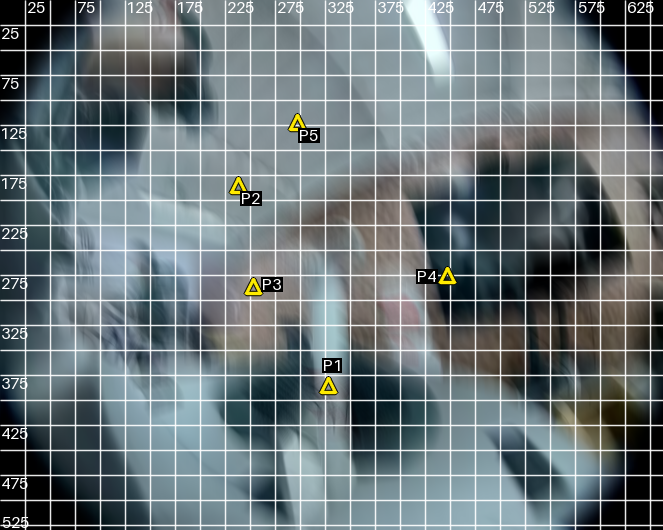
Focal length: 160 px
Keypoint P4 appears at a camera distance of 67.8 cm.
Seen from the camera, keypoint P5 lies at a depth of 135.3 cm.
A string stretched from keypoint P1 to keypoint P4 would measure 83.2 cm.
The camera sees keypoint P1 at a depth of 8.0 cm.
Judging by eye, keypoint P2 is 205.4 cm from the camera.
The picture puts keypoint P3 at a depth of 251.4 cm.
